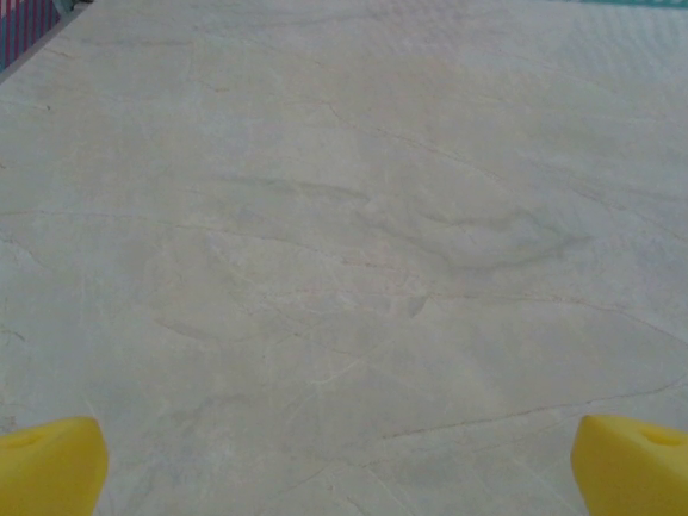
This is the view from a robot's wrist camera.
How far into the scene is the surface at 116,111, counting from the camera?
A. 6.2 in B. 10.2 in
B. 10.2 in
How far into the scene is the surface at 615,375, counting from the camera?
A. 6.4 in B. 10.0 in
A. 6.4 in
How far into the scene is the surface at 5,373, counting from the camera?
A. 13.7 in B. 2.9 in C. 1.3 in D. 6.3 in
D. 6.3 in
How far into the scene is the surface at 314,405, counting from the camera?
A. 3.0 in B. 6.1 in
B. 6.1 in
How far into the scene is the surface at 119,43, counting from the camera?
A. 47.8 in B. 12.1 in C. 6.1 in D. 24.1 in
B. 12.1 in
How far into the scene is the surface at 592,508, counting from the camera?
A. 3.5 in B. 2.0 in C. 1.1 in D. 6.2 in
A. 3.5 in
